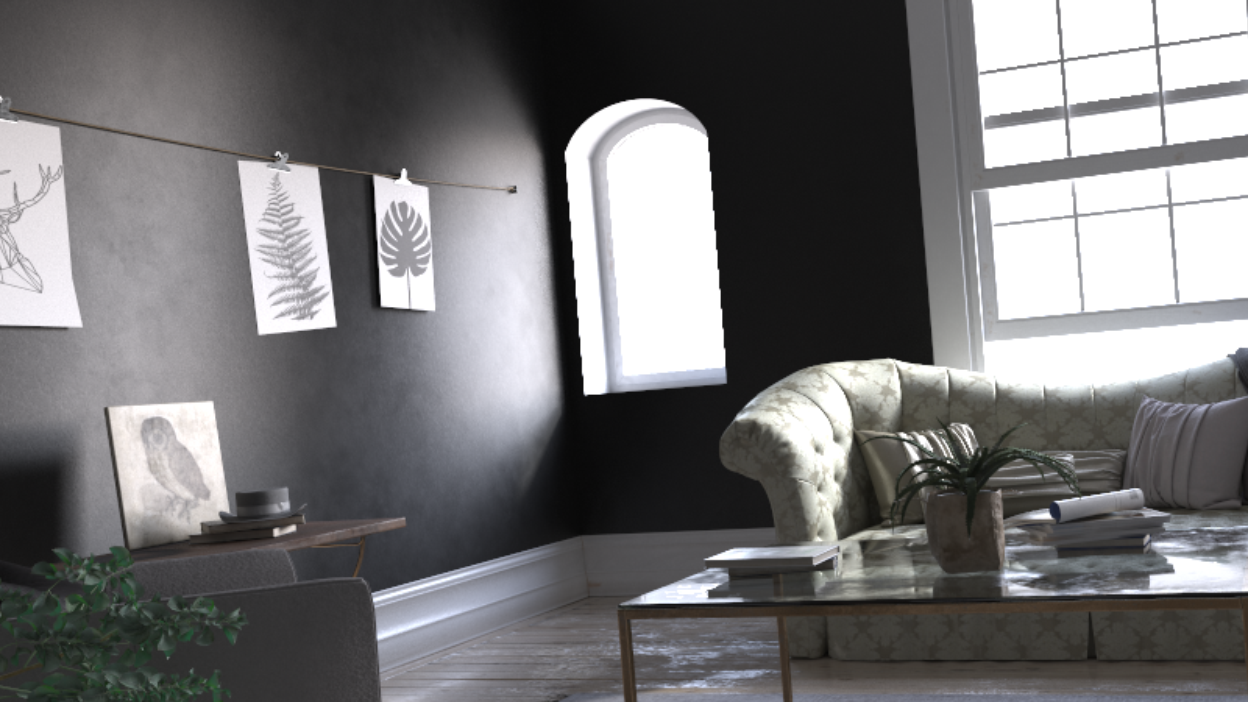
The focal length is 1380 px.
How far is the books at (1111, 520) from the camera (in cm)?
370.9
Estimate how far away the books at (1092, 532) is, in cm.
372.6
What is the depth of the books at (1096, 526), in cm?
371.3
